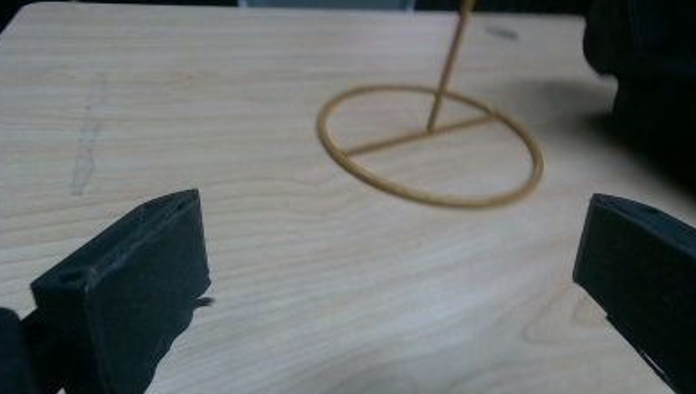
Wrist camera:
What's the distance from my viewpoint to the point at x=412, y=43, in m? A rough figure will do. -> approx. 0.45 m
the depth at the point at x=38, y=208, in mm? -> approx. 181 mm
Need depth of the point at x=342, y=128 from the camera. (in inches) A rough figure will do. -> approx. 11 in
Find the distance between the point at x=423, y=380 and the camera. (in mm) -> approx. 138 mm
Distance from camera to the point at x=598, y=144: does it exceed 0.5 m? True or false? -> false
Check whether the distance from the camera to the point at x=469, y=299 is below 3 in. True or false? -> false
